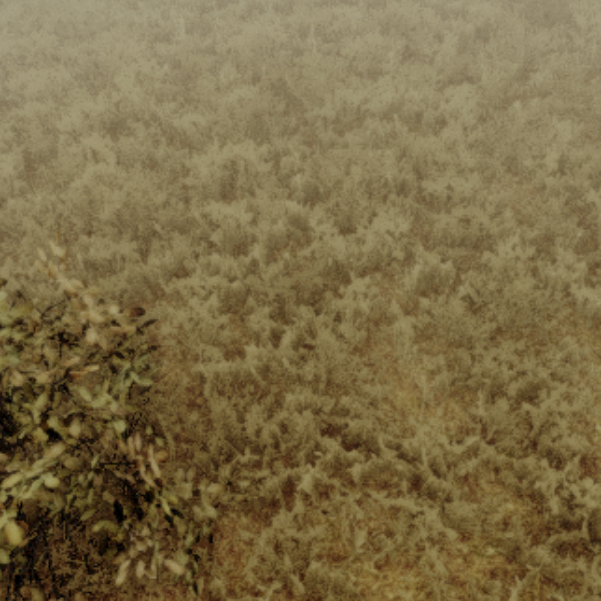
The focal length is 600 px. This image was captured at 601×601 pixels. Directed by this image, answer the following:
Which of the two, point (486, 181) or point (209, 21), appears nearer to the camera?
point (486, 181)

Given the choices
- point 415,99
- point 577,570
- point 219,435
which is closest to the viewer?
point 577,570

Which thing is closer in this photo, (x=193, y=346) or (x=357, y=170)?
(x=193, y=346)

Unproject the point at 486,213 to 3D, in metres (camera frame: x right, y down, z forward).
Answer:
(1.72, -0.83, 5.63)

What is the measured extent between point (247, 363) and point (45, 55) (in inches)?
240

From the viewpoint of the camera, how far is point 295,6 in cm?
857

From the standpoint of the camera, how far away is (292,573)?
3942 mm

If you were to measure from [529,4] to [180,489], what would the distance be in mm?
7815

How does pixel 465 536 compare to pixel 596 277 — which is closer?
pixel 465 536

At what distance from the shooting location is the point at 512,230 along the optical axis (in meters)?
5.73

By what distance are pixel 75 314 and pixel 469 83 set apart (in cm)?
629

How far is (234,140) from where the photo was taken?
20.4ft

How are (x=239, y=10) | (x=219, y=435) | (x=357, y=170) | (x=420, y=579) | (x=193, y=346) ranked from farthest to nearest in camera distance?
(x=239, y=10) > (x=357, y=170) > (x=193, y=346) > (x=219, y=435) > (x=420, y=579)

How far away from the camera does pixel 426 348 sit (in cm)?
533

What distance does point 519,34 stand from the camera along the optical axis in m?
7.31

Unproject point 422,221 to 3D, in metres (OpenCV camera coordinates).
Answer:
(1.25, -0.85, 6.23)

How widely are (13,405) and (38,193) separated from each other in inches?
156

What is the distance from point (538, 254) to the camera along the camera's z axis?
5.87m

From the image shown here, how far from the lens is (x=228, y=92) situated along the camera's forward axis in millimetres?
7358

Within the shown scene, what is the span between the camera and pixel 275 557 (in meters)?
4.09

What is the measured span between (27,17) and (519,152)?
7.59 metres

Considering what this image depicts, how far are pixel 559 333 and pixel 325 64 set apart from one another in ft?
14.4

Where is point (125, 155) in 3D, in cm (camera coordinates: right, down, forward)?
(-206, -172, 682)
